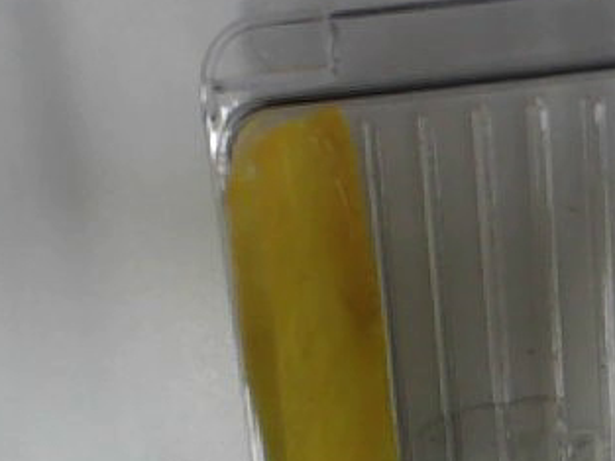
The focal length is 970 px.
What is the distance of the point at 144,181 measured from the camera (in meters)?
0.199

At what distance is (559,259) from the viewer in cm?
20.3

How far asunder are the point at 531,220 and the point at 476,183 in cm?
1.4

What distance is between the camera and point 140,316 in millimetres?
204

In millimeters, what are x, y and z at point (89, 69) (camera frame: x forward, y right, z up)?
(195, -43, 32)

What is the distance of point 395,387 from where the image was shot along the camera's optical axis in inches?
8.15

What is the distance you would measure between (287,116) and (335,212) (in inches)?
0.85

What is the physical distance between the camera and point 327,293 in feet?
0.624

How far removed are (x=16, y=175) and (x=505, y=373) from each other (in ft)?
0.362

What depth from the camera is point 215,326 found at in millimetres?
204

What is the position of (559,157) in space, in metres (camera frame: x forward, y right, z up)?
(0.199, 0.051, 0.015)

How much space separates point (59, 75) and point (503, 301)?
10.2 centimetres

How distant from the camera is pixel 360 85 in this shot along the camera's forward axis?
0.642ft

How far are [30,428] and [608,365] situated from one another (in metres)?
0.125

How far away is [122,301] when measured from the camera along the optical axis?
0.666ft

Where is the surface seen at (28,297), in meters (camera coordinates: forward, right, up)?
(0.203, -0.058, -0.014)

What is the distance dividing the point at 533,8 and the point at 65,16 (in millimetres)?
92

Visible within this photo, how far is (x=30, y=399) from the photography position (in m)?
0.207
